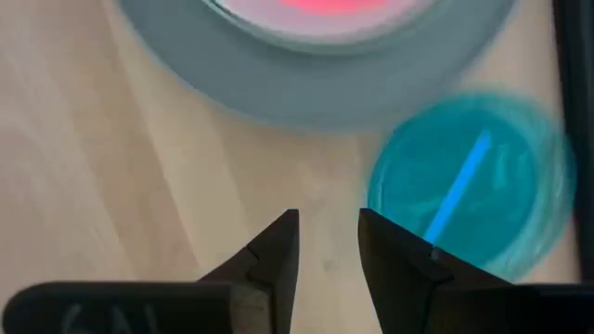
Relative to the camera, the point at column 572, row 250 sits at a depth of 25cm.
The point at column 560, row 178 lies at roughly 24cm from the camera.
Seen from the camera, of the point at column 300, row 283 and the point at column 391, row 75 the further one is the point at column 300, row 283.
For the point at column 276, row 301 versus the point at column 44, row 140, the deeper object is the point at column 44, row 140.
From where the picture was taken, the point at column 390, row 255 is about 8cm away.
Going straight from the point at column 572, row 250 to the point at column 276, row 301 covers 31cm.
